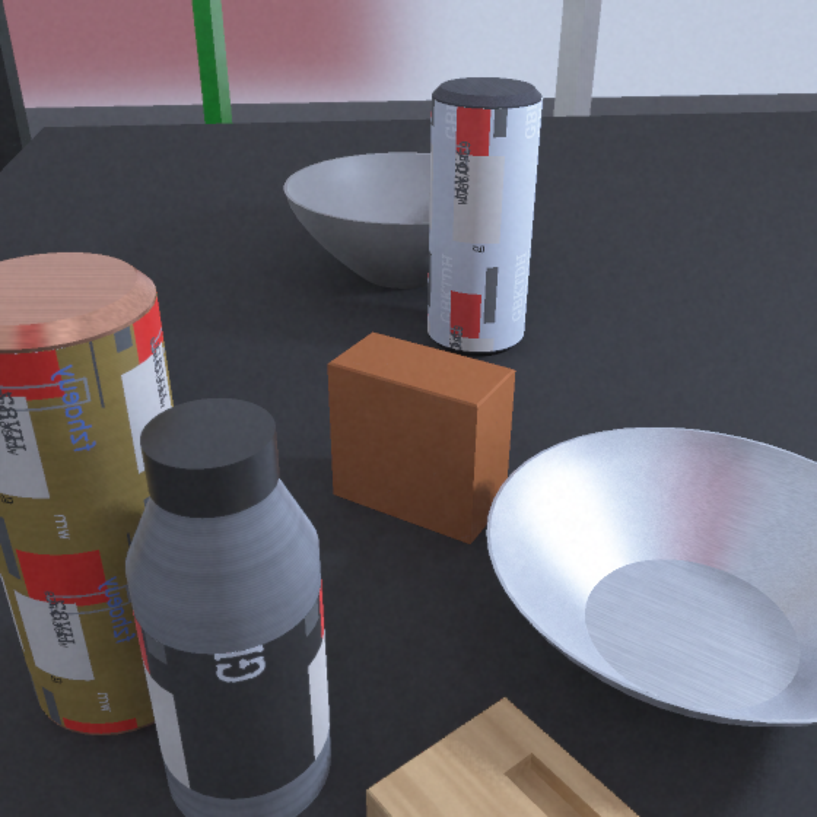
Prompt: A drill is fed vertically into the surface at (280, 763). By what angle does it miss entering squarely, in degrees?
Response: about 90 deg

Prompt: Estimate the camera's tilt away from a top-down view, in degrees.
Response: about 59 deg

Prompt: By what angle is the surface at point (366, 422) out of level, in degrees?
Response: about 90 deg

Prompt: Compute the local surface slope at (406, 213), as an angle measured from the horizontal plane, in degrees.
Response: about 47 deg

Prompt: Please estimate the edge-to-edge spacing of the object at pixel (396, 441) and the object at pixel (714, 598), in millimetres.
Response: about 16 mm

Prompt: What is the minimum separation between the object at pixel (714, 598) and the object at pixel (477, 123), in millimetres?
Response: about 139 mm

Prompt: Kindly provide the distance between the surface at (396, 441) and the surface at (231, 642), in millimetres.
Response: about 145 mm

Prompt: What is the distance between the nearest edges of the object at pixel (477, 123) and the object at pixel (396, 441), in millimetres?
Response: about 105 mm

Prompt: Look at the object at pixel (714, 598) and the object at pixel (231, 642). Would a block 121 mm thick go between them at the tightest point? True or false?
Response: false

